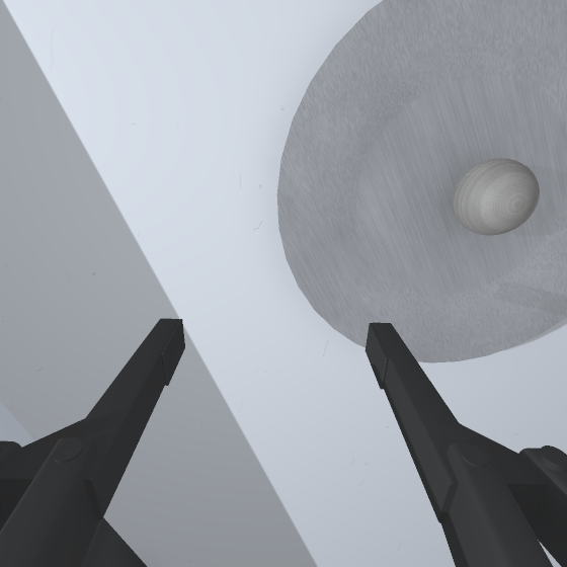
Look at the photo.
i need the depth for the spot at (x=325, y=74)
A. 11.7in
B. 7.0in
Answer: B.
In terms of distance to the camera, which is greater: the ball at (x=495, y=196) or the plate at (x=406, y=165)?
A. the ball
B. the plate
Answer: B.
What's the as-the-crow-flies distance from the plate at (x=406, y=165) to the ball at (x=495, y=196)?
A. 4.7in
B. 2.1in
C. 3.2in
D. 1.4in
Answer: B.
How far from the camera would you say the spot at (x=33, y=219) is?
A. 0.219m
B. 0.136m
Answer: A.
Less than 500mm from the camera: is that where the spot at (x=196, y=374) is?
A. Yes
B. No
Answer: A.
